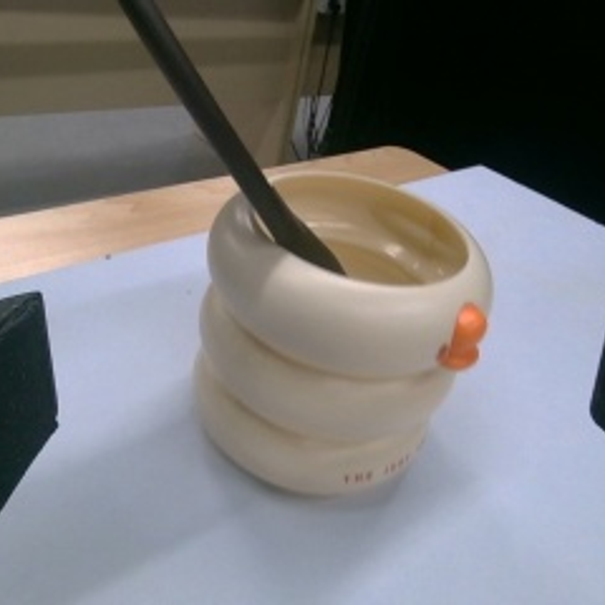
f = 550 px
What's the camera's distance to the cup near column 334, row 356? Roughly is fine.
Its depth is about 0.17 meters.
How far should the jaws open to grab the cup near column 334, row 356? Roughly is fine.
About 0.10 meters across.
